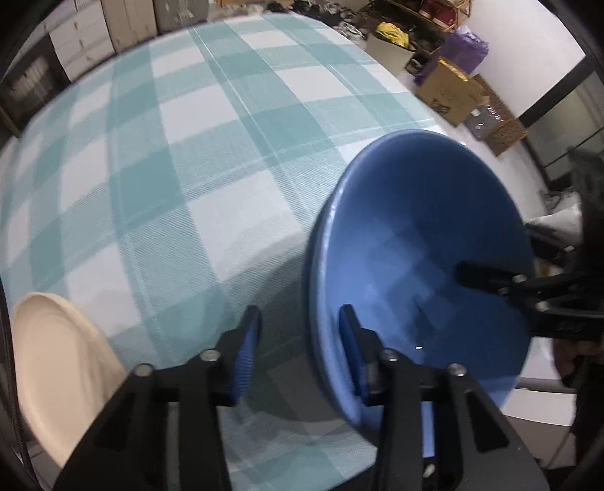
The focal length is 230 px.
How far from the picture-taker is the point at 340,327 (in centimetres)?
10.2

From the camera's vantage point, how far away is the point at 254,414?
143mm

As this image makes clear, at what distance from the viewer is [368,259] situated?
143 millimetres

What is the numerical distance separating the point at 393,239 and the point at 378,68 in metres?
0.33

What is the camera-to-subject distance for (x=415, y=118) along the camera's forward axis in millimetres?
257

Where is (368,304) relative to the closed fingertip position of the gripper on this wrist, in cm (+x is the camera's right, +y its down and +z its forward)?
(4.4, 0.0, 1.0)

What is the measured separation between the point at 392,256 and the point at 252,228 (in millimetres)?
106

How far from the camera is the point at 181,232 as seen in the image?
0.17 metres

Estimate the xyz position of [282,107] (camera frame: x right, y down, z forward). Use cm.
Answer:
(-1.9, -15.5, 21.6)

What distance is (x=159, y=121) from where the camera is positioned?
187 millimetres

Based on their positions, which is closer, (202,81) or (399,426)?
(399,426)

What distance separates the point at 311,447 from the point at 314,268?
0.17 m

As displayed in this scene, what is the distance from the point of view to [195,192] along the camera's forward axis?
0.18 meters

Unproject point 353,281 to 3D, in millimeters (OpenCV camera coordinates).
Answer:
(32, 18, 136)

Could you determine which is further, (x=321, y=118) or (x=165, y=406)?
(x=321, y=118)

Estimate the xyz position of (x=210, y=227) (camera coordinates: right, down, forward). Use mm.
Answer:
(-71, -18, 172)

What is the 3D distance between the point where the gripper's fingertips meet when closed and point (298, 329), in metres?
0.04

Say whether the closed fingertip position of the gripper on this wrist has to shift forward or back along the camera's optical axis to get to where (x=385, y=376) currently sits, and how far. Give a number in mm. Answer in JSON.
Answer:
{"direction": "back", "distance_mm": 62}

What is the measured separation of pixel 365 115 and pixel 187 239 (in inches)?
9.32

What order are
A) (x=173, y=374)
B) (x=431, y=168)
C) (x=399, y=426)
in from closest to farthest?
(x=399, y=426), (x=173, y=374), (x=431, y=168)

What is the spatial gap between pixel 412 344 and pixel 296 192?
0.15 meters

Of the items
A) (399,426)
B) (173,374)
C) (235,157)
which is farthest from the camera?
(235,157)

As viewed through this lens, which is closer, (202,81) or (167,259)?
(167,259)

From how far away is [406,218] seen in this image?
14.7 centimetres

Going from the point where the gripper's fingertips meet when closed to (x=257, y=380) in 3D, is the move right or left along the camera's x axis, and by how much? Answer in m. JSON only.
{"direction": "left", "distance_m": 0.031}

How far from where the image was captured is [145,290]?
15.0cm
